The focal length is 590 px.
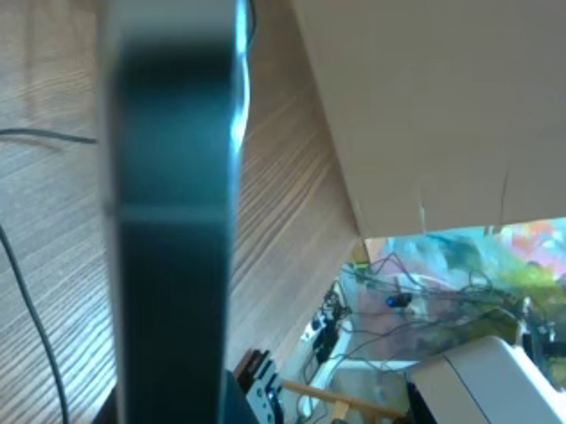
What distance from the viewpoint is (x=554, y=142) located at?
0.860 meters

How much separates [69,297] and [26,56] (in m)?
0.203

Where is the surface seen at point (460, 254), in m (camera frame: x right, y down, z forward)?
(0.738, 0.176, 2.642)

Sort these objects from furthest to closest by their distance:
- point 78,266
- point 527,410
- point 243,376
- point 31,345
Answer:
1. point 243,376
2. point 78,266
3. point 31,345
4. point 527,410

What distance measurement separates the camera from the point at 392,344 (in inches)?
110.33

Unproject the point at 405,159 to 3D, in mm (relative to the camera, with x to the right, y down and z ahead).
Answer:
(185, -84, 950)

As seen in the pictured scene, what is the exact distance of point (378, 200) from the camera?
3.287 ft

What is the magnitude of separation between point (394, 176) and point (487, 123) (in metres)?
0.161

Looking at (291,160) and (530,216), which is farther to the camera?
(530,216)

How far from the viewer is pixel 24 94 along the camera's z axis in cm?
44.2

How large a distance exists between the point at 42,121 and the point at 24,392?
8.50 inches

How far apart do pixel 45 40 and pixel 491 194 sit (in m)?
0.695

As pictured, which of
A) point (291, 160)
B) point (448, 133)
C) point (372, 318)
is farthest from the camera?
point (372, 318)

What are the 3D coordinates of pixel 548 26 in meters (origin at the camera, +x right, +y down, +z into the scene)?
(0.330, -0.236, 0.789)

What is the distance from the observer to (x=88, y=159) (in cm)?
50.0

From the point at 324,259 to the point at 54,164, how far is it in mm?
518

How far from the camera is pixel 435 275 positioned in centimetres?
272.4

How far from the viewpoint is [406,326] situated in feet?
9.090

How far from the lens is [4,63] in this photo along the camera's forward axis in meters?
0.428

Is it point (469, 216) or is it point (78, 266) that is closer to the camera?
point (78, 266)

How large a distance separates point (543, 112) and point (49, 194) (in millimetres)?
672

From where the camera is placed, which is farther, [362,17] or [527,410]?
[362,17]

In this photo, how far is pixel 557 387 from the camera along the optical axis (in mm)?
2526
